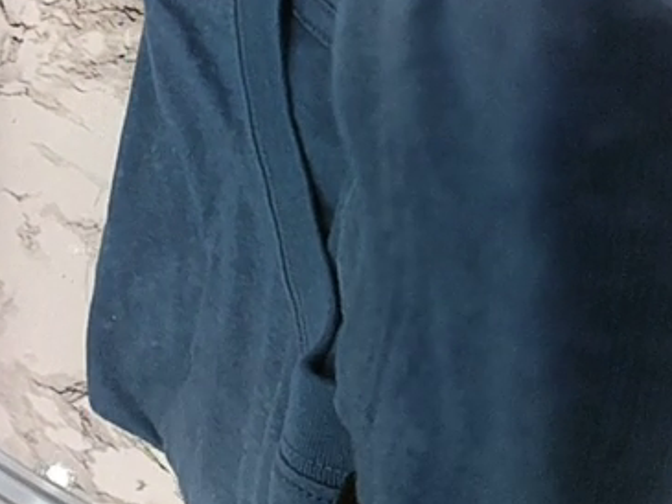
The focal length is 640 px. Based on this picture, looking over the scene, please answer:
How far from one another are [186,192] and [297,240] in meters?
0.058

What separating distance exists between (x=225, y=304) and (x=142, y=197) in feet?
0.190

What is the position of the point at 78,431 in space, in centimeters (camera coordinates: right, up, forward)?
(-13.3, -9.4, 30.3)

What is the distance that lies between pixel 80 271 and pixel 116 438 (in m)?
0.087

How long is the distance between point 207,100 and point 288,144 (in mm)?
38

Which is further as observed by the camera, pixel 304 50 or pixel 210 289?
pixel 210 289

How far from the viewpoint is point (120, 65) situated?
0.239 m

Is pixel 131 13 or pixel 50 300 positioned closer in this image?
pixel 131 13

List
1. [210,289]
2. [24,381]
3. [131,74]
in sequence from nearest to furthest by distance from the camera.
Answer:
[210,289] → [131,74] → [24,381]

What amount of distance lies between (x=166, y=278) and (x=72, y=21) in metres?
0.116

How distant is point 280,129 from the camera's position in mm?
183

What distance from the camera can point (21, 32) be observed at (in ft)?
0.817

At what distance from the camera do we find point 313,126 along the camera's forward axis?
0.587ft

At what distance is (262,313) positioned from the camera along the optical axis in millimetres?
196

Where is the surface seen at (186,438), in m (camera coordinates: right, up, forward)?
(-0.057, -0.071, 0.231)

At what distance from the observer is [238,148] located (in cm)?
19.5

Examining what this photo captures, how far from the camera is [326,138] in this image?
0.177 meters

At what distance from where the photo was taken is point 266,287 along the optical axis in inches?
7.61

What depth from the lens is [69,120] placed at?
0.829 feet

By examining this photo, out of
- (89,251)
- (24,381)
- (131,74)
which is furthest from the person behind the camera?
(24,381)

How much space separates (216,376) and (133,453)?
114 millimetres

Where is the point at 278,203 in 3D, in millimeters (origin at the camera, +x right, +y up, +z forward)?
(-17, 14, 187)

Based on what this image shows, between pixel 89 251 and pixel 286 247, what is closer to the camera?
pixel 286 247
